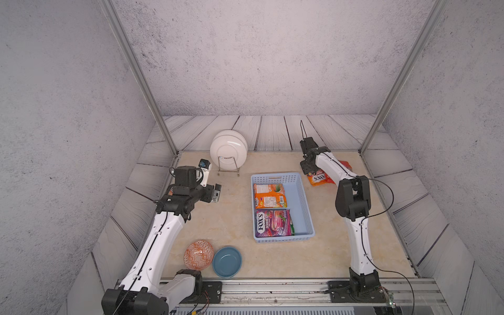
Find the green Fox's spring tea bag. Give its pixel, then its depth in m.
(292, 227), 0.882 m
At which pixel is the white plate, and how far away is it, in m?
(228, 148), 1.032 m
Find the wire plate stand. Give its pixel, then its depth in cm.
(237, 171), 110.4 cm
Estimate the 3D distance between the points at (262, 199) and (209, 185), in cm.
34.7
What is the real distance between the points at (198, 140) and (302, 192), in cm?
69.2
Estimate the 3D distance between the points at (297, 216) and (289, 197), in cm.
11.2
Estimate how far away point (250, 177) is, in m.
1.002
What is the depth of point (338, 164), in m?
0.704
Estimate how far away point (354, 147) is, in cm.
126.5
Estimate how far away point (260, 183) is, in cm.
104.9
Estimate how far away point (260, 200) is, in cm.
96.8
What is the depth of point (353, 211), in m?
0.624
